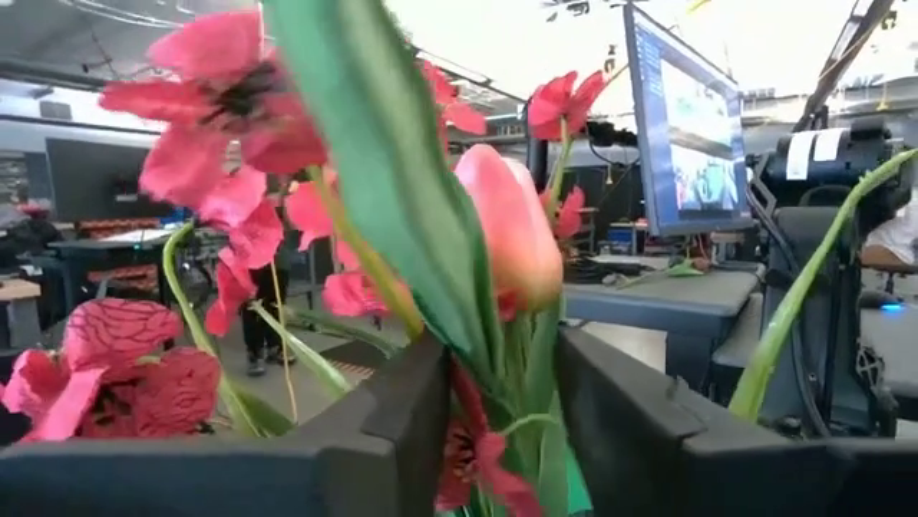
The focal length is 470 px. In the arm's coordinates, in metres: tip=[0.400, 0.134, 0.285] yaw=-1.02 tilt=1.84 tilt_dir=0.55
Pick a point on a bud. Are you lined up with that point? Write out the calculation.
Bud: pixel (509, 221)
Where the gripper would land if it went straight down: (506, 344)
Offset right in the picture ~ 0.001 m
Offset up in the picture ~ 0.003 m
Picture right, in the arm's axes = (cos(yaw), sin(yaw)) = (cos(-1.02), sin(-1.02)) = (0.523, -0.852)
Picture up, in the arm's axes = (-sin(yaw), cos(yaw)) = (0.852, 0.523)
Move = offset right * picture right + offset up * picture up = 0.001 * (0.523, -0.852) + 0.003 * (0.852, 0.523) = (0.003, 0.001) m
New position = tip + move = (0.400, 0.134) + (0.003, 0.001) = (0.403, 0.135) m
Distance to move = sqrt(0.003**2 + 0.001**2) = 0.003 m
Lined up (within 0.02 m)? 0.003 < 0.02, so yes
